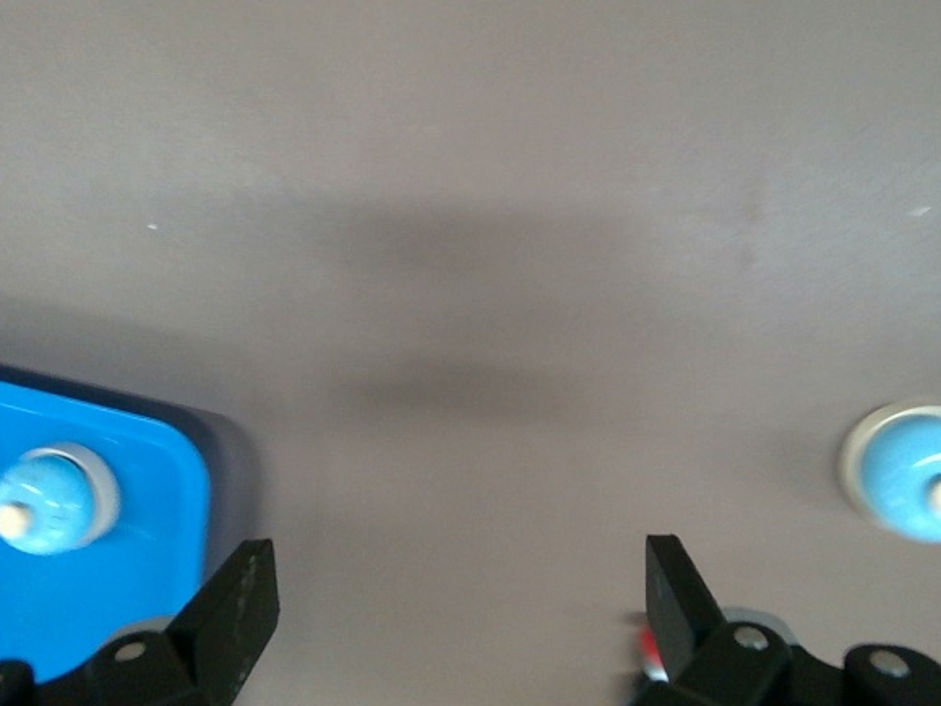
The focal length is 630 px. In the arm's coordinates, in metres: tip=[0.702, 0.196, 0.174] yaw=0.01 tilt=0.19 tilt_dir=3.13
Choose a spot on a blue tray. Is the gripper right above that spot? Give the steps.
Blue tray: at (49, 609)
Going straight down, the gripper lands at: (541, 394)
Gap right in the image ≈ -0.323 m
Gap up in the image ≈ -0.154 m
Image right, in the arm's axes = (cos(yaw), sin(yaw)) = (cos(0.01), sin(0.01)) = (1.000, 0.010)
Image up, in the arm's axes = (-sin(yaw), cos(yaw)) = (-0.010, 1.000)
Move = gap right × image right + gap up × image up = -0.323 × (1.000, 0.010) + (-0.154) × (-0.010, 1.000) = (-0.321, -0.157) m
Target = tip + move = (0.702, 0.196) + (-0.321, -0.157) = (0.381, 0.039) m
Distance to move = √((-0.321)² + (-0.157)²) = 0.357 m
Lined up (within 0.02 m)? 0.357 ≥ 0.02, so no
